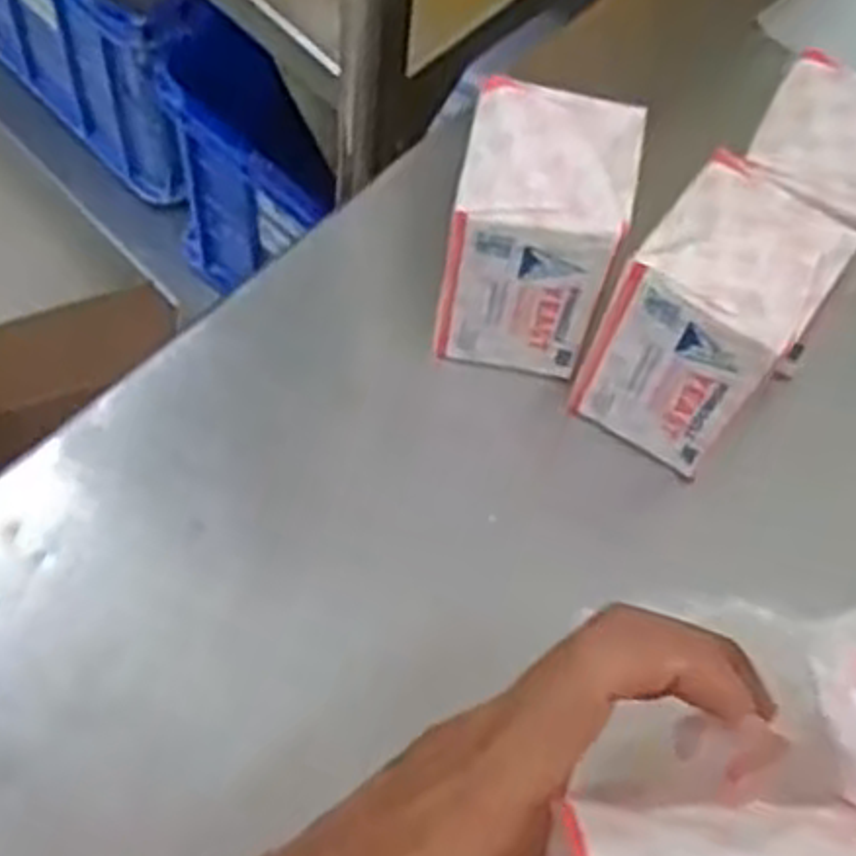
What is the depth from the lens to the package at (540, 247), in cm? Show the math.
Opposite edges: (567, 91), (511, 371)
True size across the line of sight: about 12.4 cm
Size in pixels = sqrt((567 - 511)^2 + (371 - 91)^2) = 286 px
Focal length: about 1300 px
Distance = focal length * true size / size in pixels = 1300 * 12.4 / 286 = 56.4 cm
